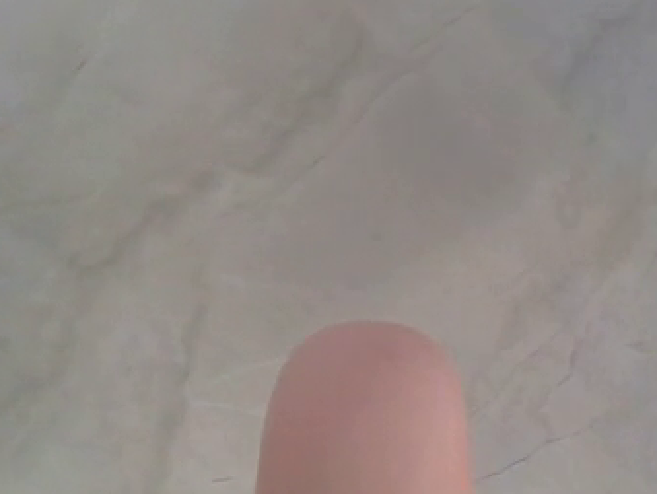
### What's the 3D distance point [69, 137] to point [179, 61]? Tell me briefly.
Somewhere around 1.9 inches.

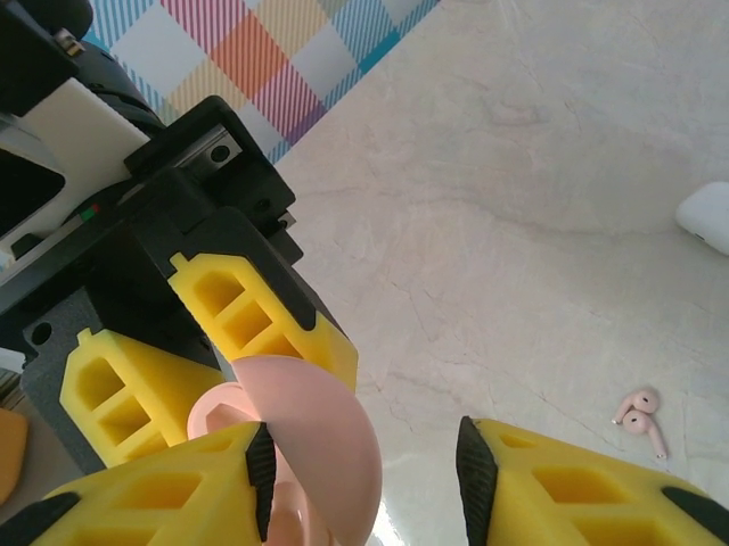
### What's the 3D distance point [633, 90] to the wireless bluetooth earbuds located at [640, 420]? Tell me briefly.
Somewhere around 12.6 inches.

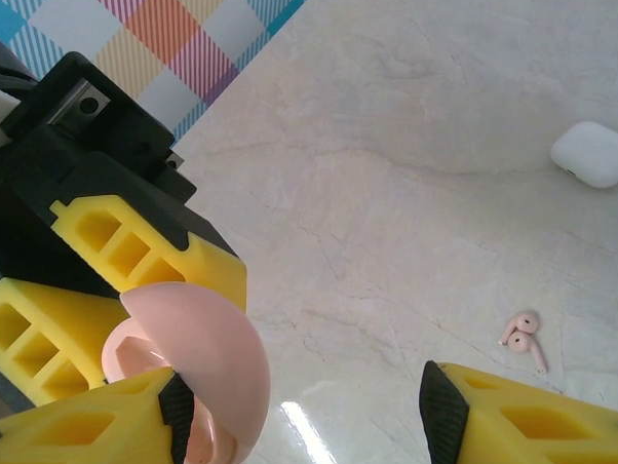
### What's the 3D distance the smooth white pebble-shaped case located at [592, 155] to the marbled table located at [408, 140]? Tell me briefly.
Somewhere around 6.9 inches.

